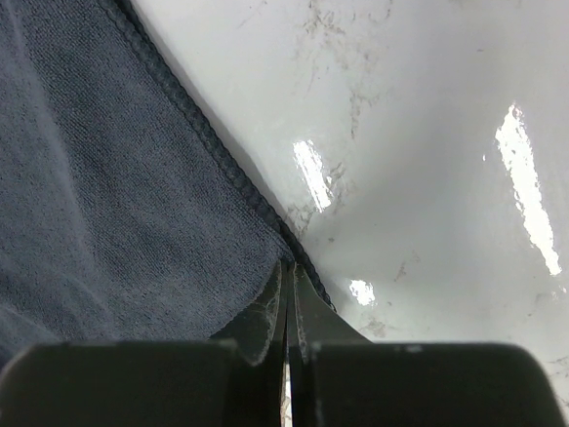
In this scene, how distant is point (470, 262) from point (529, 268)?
18 millimetres

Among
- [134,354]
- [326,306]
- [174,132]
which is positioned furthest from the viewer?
[174,132]

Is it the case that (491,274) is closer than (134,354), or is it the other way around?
(134,354)

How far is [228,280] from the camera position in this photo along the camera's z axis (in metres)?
0.162

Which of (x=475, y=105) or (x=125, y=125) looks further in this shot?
(x=125, y=125)

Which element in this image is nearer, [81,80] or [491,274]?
[491,274]

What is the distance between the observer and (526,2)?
98 millimetres

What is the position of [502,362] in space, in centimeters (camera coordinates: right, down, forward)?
(1.9, 1.3, 3.3)

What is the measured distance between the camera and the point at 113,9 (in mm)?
140

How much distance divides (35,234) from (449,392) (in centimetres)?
21.4

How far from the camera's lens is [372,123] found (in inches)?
4.88

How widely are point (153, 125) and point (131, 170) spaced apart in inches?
0.87

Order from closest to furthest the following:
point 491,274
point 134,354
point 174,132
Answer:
point 134,354 < point 491,274 < point 174,132

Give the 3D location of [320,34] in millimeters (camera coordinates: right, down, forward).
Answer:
(11, -56, 121)

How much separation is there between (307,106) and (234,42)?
1.33 inches

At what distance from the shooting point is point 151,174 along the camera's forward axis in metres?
0.156

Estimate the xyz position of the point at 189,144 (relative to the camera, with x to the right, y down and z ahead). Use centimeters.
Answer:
(-3.6, -2.6, 14.7)

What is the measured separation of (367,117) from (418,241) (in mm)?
46

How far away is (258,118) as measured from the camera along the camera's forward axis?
139 mm

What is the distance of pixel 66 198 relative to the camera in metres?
0.174

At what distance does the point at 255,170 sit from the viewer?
0.146 m

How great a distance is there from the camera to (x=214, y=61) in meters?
0.137
